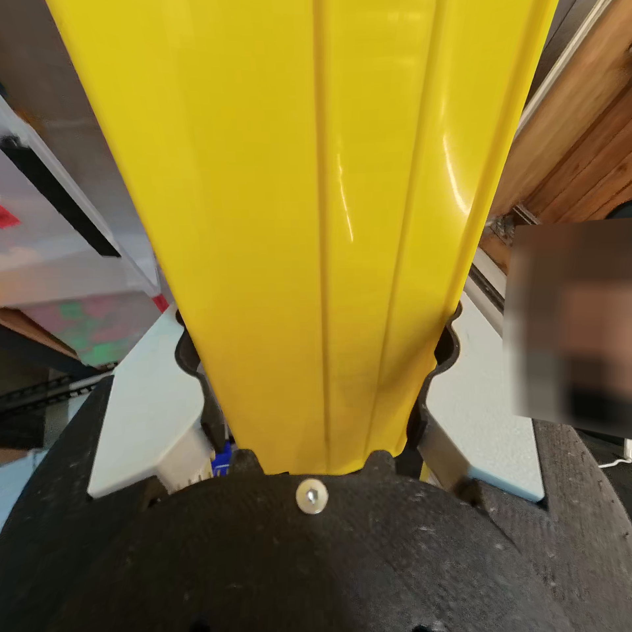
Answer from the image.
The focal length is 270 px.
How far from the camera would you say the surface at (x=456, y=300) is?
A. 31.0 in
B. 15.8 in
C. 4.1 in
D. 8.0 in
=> C.
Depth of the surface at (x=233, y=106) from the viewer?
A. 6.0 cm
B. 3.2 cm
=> A.
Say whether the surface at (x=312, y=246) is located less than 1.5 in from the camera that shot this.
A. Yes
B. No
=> B.
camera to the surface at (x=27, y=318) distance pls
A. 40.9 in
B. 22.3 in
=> B.
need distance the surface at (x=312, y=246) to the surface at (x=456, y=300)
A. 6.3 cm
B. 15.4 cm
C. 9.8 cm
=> A.
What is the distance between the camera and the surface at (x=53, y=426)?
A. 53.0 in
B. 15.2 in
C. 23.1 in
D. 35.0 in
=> A.
